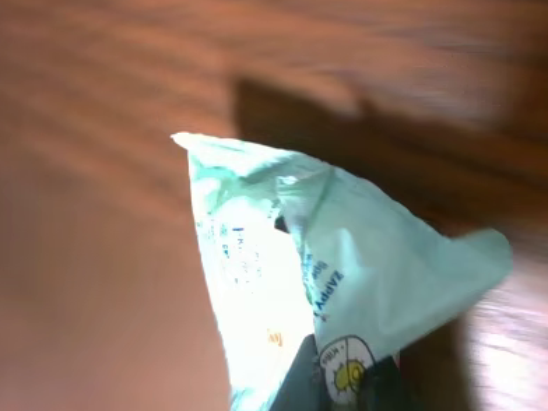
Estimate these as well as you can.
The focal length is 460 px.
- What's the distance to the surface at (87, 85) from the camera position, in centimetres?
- approx. 16.0 centimetres
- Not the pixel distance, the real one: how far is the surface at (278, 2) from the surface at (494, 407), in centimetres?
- approx. 11.8 centimetres
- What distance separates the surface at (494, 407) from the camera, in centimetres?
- approx. 11.3 centimetres
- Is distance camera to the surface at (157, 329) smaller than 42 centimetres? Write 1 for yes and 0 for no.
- 1
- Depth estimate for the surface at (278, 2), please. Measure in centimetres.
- approx. 11.3 centimetres
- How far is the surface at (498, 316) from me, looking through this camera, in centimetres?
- approx. 10.5 centimetres
